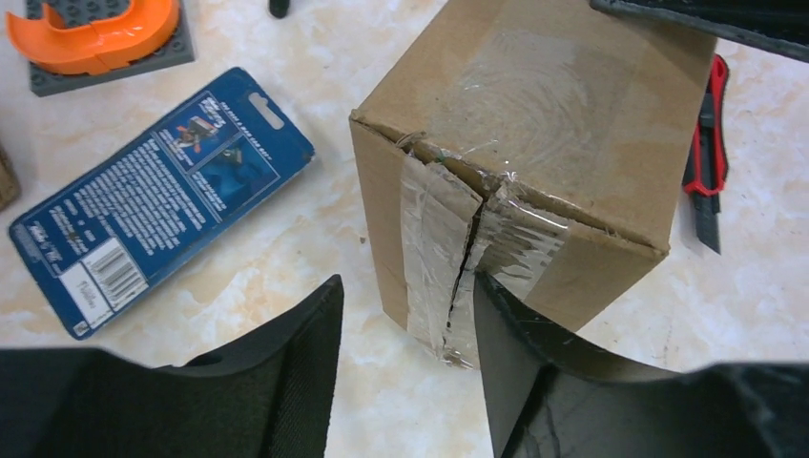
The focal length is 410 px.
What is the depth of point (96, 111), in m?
0.336
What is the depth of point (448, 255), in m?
0.143
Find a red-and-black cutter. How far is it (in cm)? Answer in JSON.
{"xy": [706, 169], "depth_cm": 32.1}
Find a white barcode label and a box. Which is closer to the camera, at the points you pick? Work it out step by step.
White barcode label: pixel (111, 264), depth ~ 27.3 cm
Box: pixel (527, 118), depth ~ 12.2 cm
Compare the depths: 12.2 < 27.3
Closer to the camera: box
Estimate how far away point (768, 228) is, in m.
0.319
